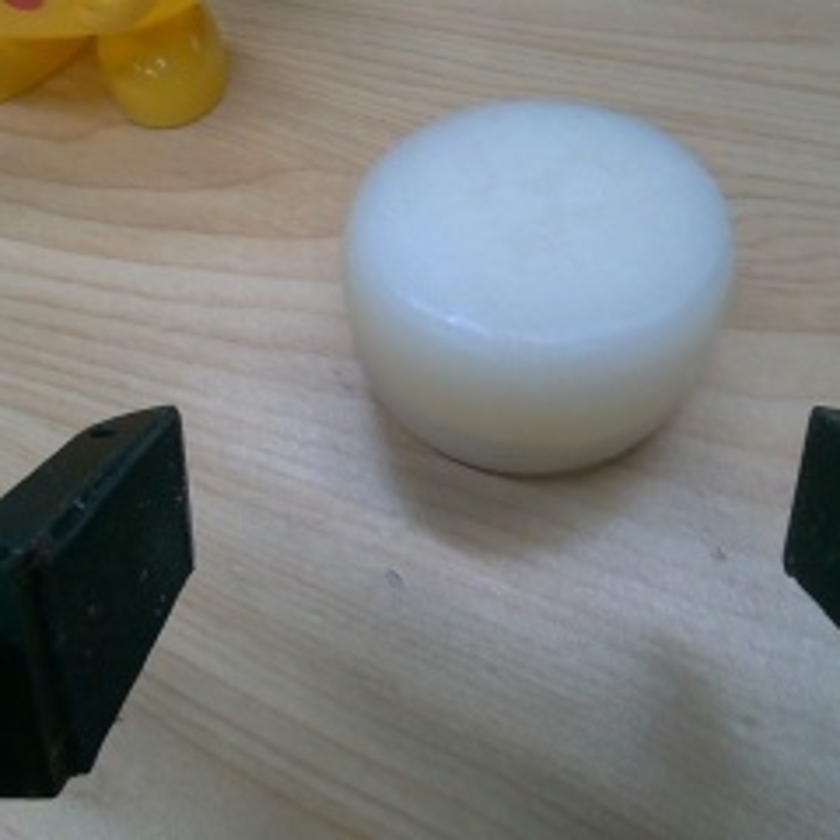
Query: For a two-finger grasp, how wide is the white puck at (544, 271)?
Result: 0.061 m
Query: Range to the white puck at (544, 271)?
Result: 0.116 m
